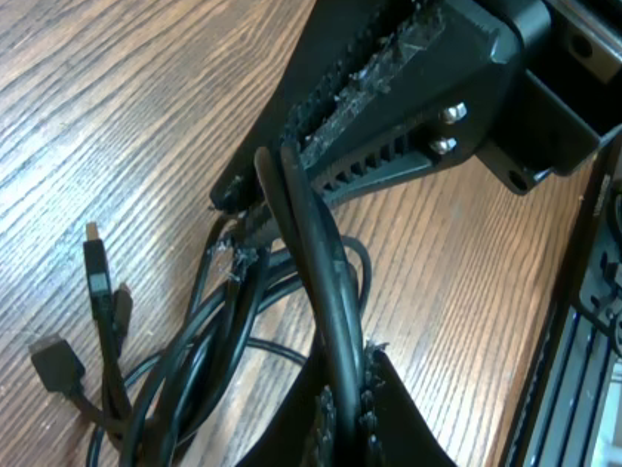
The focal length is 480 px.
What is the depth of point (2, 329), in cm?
20.7
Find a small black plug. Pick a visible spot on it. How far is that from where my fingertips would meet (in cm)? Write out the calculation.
Where the fingertips would meet: at (352, 371), depth ~ 9.5 cm
Small black plug: at (57, 363), depth ~ 21.2 cm
Ahead = object depth - fingertip depth = 21.2 - 9.5 = 11.7 cm
Right of the fingertips ~ -13.3 cm
Down from the fingertips ~ 3.9 cm
Straight-line distance = sqrt(ahead**2 + right**2 + down**2) = sqrt(11.7**2 + (-13.3)**2 + 3.9**2) = 18.1 cm
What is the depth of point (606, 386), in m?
0.356
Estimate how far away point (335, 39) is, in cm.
11.3
